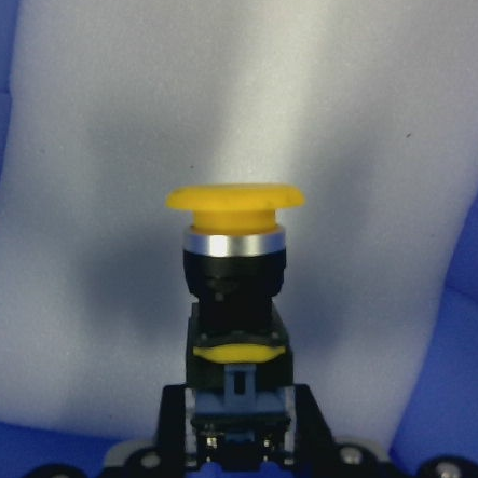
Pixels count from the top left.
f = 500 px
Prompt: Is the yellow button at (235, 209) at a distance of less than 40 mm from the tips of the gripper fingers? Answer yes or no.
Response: no

